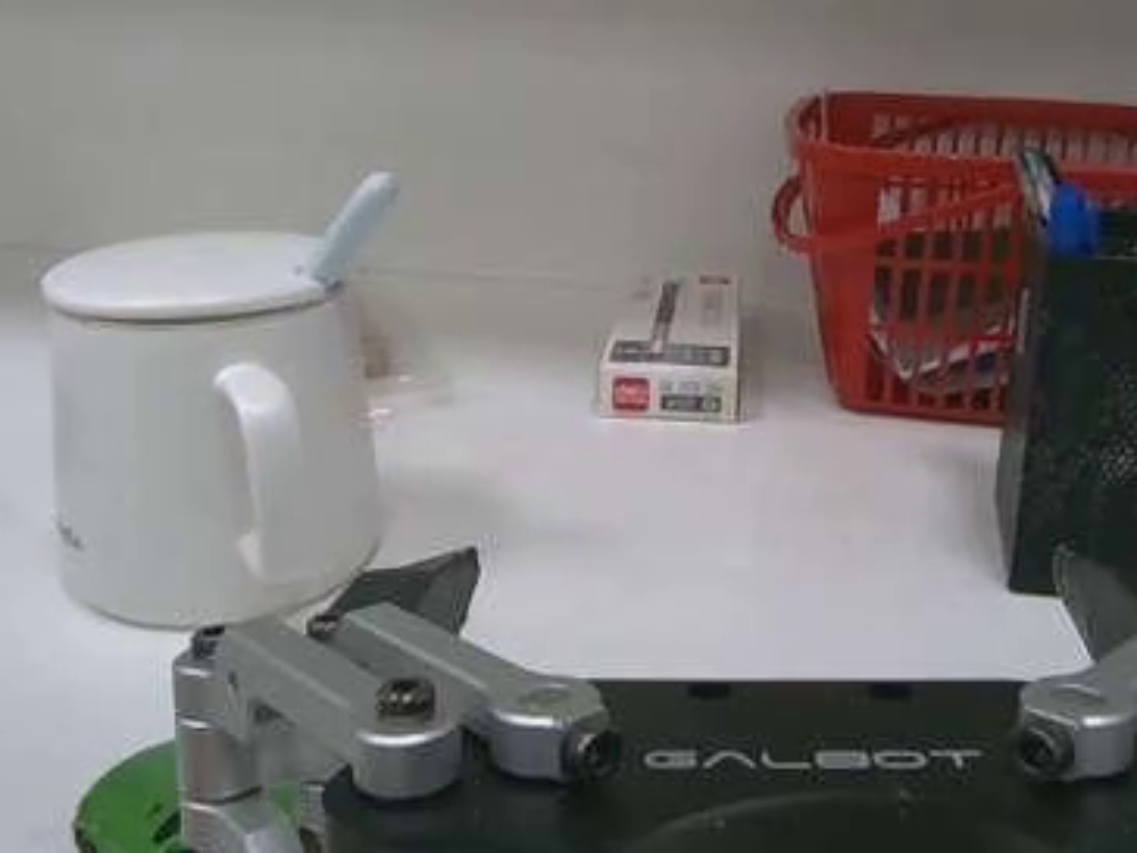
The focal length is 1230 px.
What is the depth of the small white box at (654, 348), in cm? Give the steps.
True size ≈ 5.6 cm
Edges: (607, 348), (738, 348)
Apparent size = 738 − 607 = 131 px
Distance = focal length × true size ÷ apparent size = 1230 × 5.6 ÷ 131 = 52.6 cm
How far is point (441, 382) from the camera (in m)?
0.534
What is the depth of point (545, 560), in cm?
38.9
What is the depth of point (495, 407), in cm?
51.0
